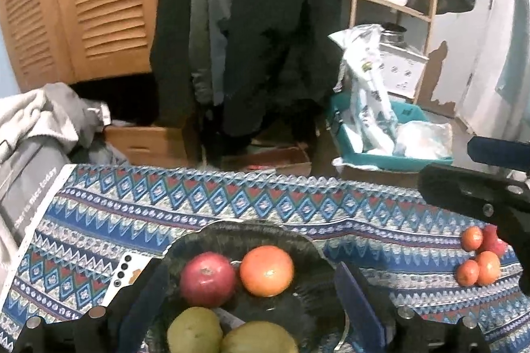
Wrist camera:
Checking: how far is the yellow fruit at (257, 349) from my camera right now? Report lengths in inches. 8.3 inches.
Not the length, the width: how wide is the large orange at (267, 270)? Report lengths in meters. 0.066 meters.
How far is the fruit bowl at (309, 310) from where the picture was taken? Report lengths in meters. 0.282 meters.
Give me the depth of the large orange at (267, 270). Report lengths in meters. 0.283 meters.
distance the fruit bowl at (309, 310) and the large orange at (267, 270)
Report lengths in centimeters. 7.9 centimeters.
